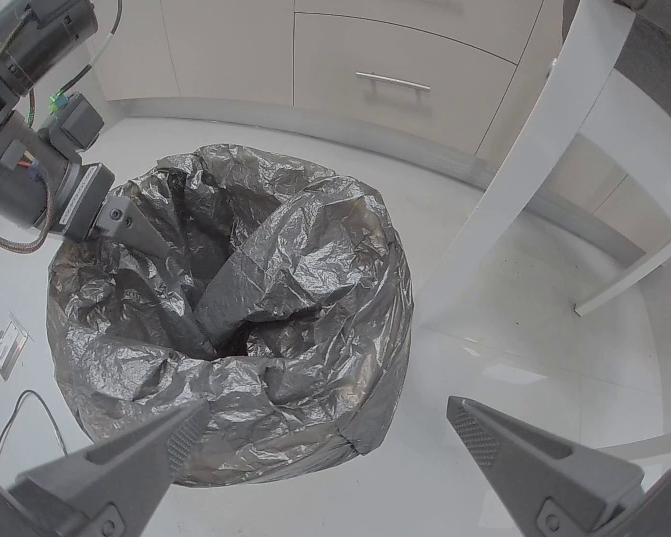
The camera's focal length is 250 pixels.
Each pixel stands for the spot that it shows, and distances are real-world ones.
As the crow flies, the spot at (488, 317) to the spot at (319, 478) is 0.388 meters.
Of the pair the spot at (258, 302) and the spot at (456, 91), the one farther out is the spot at (456, 91).
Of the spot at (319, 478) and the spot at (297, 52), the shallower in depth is the spot at (319, 478).
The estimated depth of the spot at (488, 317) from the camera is 0.423 meters.
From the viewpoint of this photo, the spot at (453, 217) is 0.560 meters away.
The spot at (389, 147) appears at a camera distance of 0.644 meters.
